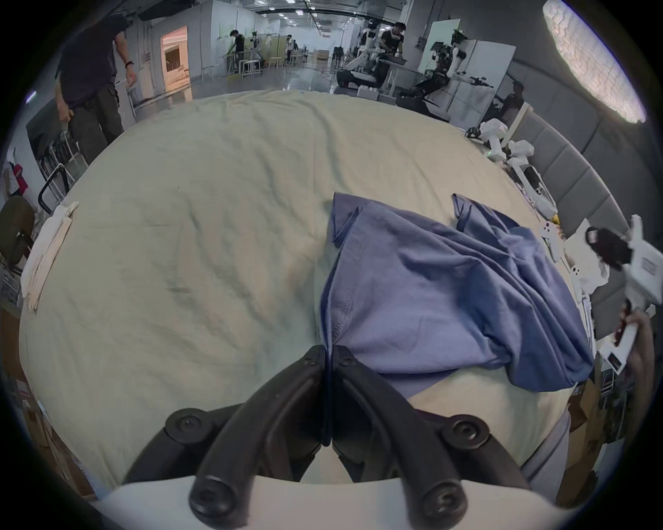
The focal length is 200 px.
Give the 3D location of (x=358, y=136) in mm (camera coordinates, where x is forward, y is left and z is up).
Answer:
(360, -57, 277)

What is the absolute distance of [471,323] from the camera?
17.8cm

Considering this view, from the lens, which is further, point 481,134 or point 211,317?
point 481,134

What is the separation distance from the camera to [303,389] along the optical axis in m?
0.070

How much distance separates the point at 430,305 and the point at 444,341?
41mm

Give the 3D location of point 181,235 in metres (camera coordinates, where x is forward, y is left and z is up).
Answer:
(0.185, 0.178, 0.036)

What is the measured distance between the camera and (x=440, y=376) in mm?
155

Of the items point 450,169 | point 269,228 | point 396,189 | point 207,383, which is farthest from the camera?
point 450,169

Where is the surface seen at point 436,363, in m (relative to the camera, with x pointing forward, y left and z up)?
(0.153, -0.099, -0.093)

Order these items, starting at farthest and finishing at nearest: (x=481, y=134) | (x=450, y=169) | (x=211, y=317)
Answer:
(x=481, y=134) > (x=450, y=169) > (x=211, y=317)

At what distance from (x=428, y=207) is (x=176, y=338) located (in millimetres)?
361

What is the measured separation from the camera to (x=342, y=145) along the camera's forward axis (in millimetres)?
325

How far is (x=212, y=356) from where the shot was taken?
5.34 inches

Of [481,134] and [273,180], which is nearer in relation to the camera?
[273,180]

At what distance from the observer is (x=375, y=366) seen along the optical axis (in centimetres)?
14.6

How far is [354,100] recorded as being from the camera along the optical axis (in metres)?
0.559

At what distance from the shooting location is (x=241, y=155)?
27.2cm

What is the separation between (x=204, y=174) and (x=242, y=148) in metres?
0.088

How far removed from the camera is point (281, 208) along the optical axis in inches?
8.79

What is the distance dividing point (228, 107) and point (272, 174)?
45.4 cm

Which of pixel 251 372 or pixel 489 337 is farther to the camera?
pixel 489 337

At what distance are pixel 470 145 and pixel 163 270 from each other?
3.254 feet

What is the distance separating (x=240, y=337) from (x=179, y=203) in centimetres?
20.7
